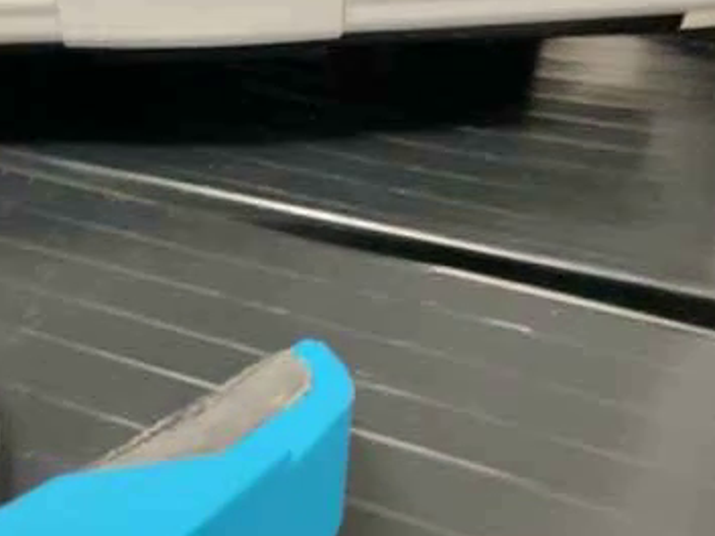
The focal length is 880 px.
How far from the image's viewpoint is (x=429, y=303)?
20.5cm

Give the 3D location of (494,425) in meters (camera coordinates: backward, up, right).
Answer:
(-0.178, -0.031, 0.027)

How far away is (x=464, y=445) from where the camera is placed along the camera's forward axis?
174mm

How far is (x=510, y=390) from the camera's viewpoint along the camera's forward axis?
185 millimetres

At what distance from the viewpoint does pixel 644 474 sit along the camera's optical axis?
17.0cm

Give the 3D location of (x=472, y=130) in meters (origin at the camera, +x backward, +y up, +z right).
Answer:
(-0.262, 0.040, 0.033)

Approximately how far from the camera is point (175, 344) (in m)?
0.193

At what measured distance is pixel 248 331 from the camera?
0.197m

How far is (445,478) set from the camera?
0.168m

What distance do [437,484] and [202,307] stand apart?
0.069 metres

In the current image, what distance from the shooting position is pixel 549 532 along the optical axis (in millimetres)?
160

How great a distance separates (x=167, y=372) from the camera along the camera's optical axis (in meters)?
0.186

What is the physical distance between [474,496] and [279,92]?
157 millimetres

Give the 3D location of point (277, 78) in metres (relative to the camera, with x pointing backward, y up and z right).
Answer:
(-0.286, 0.062, -0.026)

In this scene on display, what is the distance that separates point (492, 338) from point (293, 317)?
0.044 m
